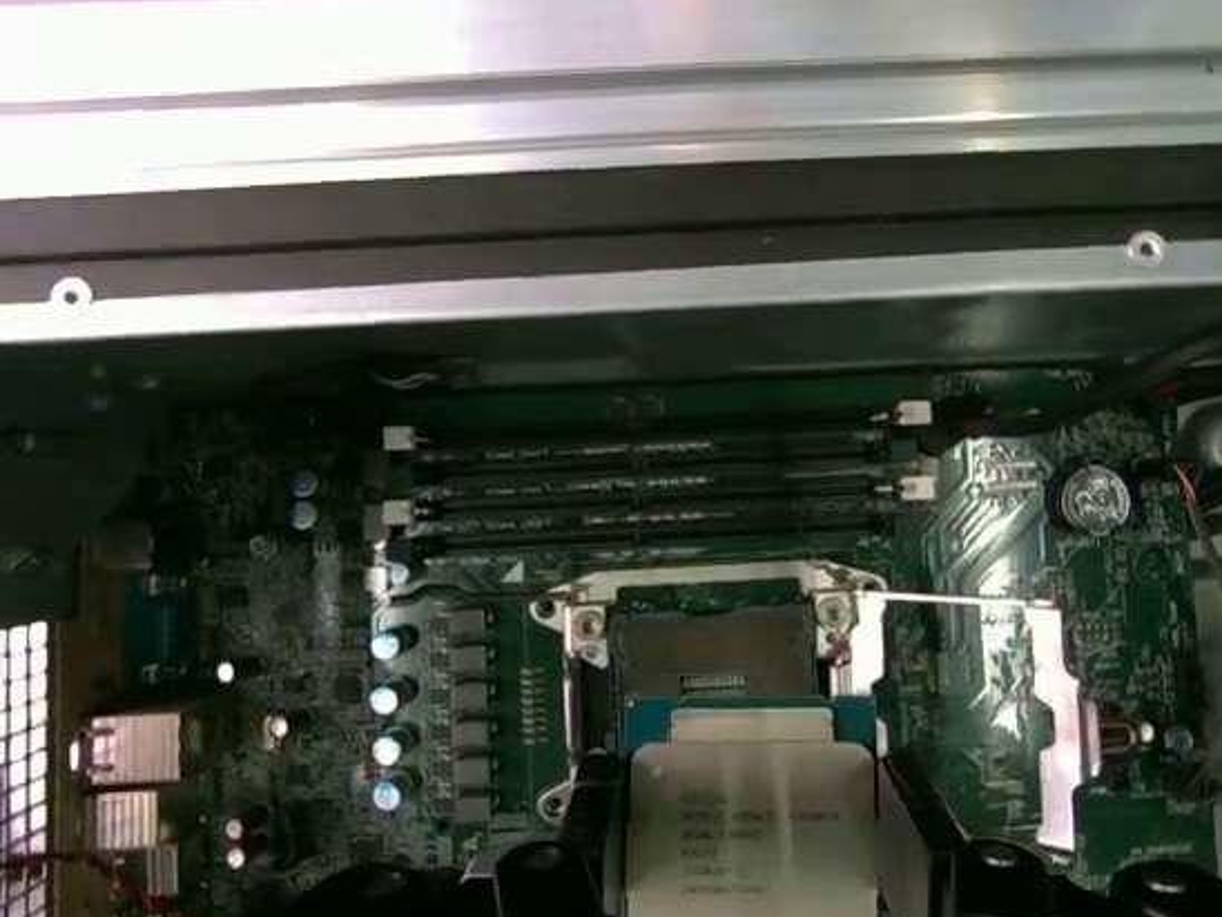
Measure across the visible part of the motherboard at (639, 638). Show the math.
True size ≈ 30.4 cm
Endpoints: (128, 663), (1191, 613)
Size in pixels = √((1191 - 128)² + (663 - 613)²) = 1064 px
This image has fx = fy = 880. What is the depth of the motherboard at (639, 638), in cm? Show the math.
Depth = focal length × true size / size in pixels = 880 × 30.4 / 1064 = 25.1 cm
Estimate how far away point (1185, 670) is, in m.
0.26
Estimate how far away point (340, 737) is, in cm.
25.1
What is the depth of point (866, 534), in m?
0.26
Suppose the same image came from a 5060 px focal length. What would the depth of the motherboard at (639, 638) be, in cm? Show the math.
Depth = focal length × true size / size in pixels = 5060 × 30.4 / 1064 = 144.6 cm
